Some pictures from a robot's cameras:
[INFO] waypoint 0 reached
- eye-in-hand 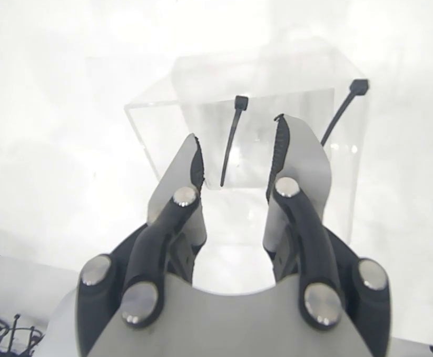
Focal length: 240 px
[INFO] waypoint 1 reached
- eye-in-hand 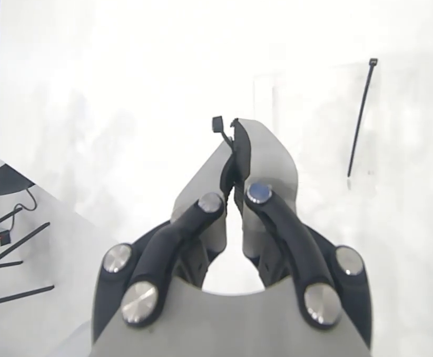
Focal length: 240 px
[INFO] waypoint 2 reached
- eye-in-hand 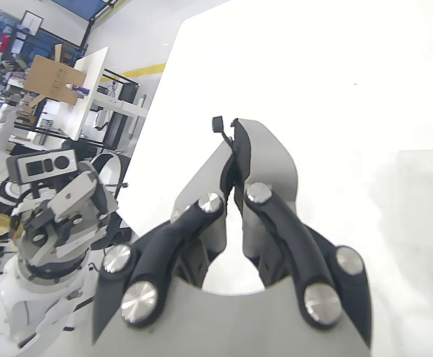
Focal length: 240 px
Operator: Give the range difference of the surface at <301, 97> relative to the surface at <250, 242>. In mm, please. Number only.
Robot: 223
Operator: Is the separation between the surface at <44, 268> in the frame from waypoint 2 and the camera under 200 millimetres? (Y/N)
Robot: N.
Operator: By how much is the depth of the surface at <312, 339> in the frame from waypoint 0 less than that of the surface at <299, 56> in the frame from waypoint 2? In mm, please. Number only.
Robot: 264
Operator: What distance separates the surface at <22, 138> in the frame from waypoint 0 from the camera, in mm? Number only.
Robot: 196
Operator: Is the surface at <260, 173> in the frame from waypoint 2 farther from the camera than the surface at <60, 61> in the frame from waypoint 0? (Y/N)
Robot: N.
